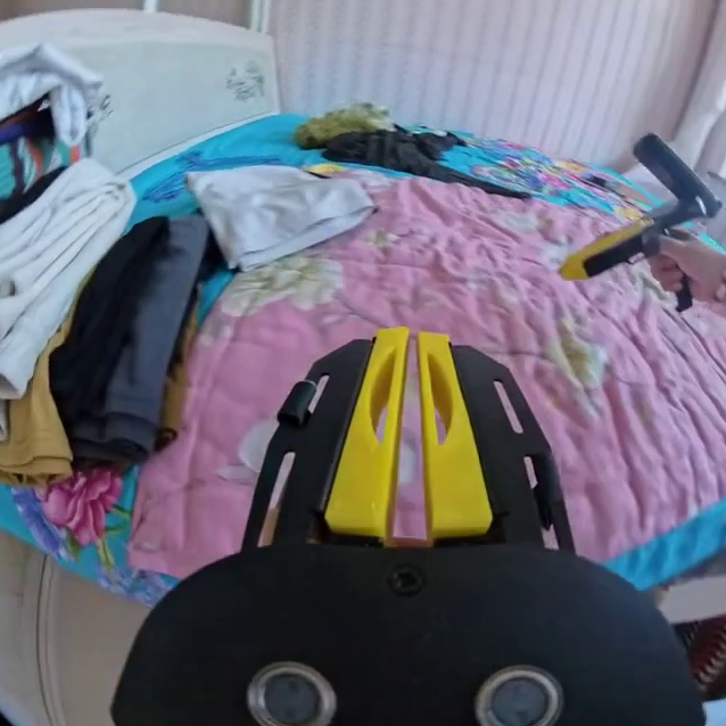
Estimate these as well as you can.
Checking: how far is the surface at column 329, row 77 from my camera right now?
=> Roughly 166.7 cm.
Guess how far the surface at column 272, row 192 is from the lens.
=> I'd say 61.2 cm.
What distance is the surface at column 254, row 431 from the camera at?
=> I'd estimate 35.3 cm.
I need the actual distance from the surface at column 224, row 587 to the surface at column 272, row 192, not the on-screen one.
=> Best guess: 70.6 cm.
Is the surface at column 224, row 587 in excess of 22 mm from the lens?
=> Yep.
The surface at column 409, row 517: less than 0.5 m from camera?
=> Yep.
